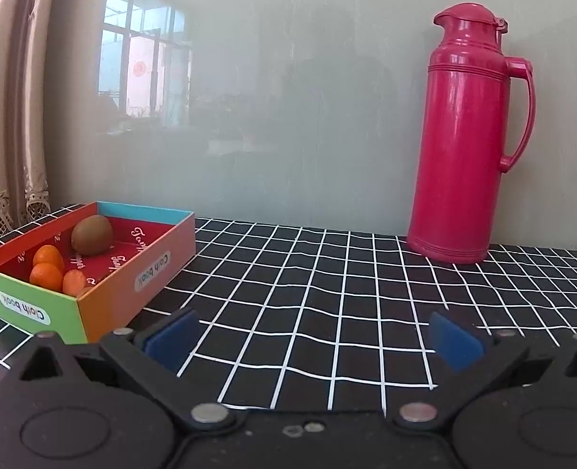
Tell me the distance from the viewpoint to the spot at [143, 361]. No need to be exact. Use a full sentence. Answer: The spot at [143, 361] lies at roughly 7 cm from the camera.
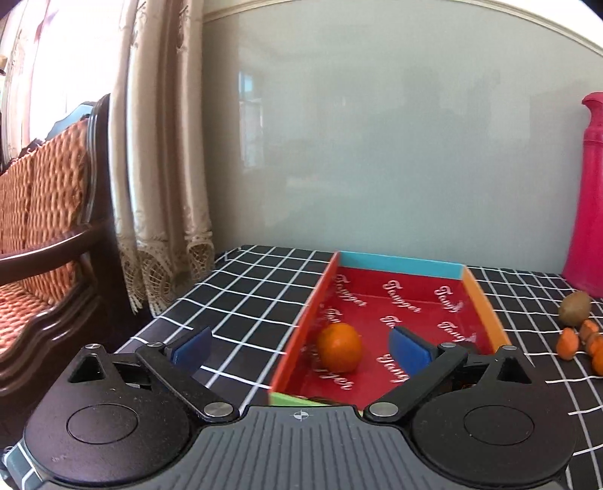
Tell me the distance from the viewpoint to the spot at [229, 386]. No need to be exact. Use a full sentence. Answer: The spot at [229, 386] lies at roughly 22 cm from the camera.
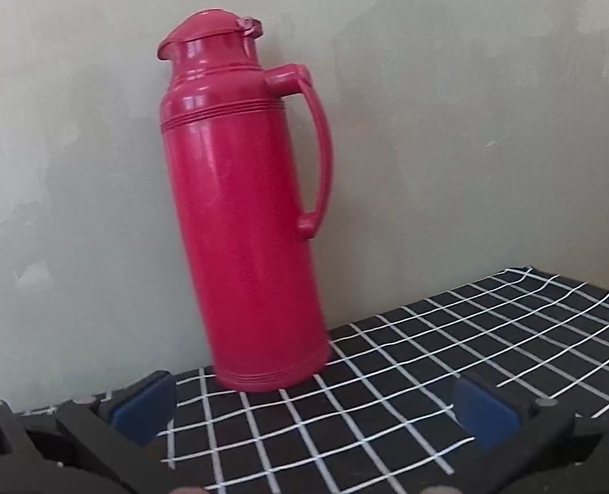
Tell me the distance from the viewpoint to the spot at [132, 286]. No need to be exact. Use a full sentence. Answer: The spot at [132, 286] lies at roughly 48 cm from the camera.
